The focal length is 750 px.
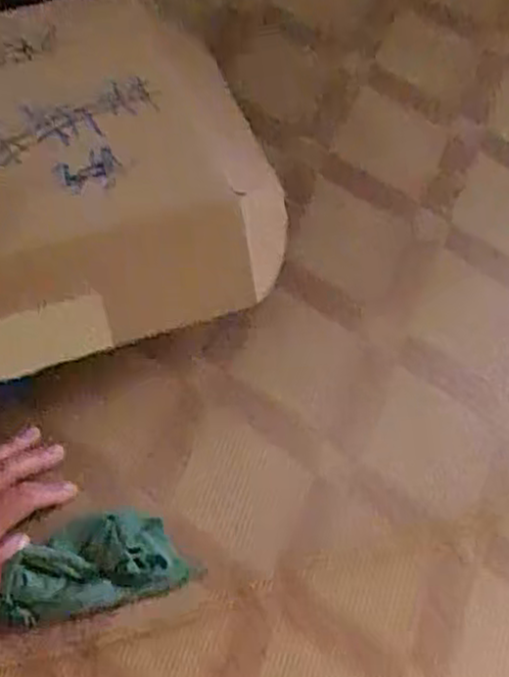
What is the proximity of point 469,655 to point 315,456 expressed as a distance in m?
0.17

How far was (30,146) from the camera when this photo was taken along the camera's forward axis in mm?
569

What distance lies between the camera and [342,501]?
555 mm

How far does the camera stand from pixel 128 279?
526 mm

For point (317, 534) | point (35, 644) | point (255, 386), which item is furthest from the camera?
point (255, 386)

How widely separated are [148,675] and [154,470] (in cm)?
15.2

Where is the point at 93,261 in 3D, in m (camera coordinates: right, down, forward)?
(-0.111, -0.052, 0.518)

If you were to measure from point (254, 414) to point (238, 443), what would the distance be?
2.7cm

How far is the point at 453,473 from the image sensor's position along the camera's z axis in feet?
1.86

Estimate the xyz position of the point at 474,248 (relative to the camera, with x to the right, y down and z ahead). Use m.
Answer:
(0.193, -0.077, 0.709)

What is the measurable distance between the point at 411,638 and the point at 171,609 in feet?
0.55

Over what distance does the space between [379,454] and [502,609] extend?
5.42 inches

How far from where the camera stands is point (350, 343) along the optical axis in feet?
2.06

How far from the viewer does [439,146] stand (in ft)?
2.55

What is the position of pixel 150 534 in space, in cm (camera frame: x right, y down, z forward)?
(-7.4, 13.9, 51.6)

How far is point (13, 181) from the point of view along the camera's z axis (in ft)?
1.79

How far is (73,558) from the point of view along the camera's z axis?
49.5cm

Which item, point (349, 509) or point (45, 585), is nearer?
point (45, 585)

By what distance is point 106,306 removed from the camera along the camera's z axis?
528mm

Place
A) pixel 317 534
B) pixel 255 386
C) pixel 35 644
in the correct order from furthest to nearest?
pixel 255 386 > pixel 317 534 > pixel 35 644

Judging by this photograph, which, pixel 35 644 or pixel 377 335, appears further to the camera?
pixel 377 335

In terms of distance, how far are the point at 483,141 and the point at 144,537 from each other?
507mm

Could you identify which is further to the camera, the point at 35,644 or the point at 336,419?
the point at 336,419
